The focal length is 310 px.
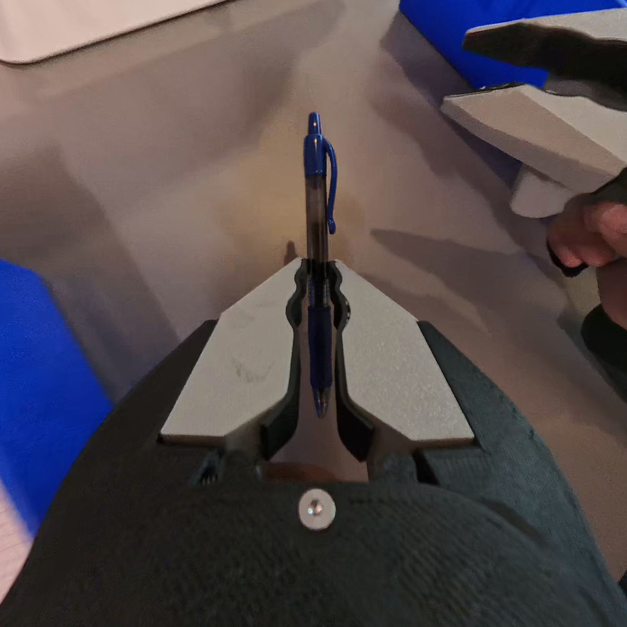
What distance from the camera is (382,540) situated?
0.049 m

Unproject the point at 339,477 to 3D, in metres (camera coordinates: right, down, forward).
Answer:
(0.018, 0.109, 0.221)

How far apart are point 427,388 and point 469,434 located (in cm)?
1.3

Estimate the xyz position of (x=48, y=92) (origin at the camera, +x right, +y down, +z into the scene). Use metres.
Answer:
(-0.181, -0.152, 0.208)

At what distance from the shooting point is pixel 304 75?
9.16 inches

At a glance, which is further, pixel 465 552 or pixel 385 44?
pixel 385 44

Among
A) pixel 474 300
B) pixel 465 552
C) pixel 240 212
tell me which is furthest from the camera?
pixel 474 300

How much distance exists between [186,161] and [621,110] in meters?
0.231

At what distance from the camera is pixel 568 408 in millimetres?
247

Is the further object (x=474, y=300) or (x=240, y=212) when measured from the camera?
(x=474, y=300)

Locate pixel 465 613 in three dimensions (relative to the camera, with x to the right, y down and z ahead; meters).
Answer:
(0.020, 0.038, 0.043)

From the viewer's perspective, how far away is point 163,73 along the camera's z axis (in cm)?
21.9

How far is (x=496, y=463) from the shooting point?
0.202ft

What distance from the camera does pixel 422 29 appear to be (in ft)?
0.802

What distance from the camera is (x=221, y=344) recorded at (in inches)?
3.46

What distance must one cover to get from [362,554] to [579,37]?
17.3 centimetres

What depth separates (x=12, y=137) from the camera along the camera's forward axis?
204 mm

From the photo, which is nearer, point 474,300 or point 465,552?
point 465,552

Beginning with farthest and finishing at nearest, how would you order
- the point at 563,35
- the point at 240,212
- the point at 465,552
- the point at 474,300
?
the point at 474,300, the point at 240,212, the point at 563,35, the point at 465,552

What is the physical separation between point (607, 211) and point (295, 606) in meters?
0.165

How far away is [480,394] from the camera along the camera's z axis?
0.074 m

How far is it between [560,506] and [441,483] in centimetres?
2.0

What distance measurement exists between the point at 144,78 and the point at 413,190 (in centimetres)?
21.5
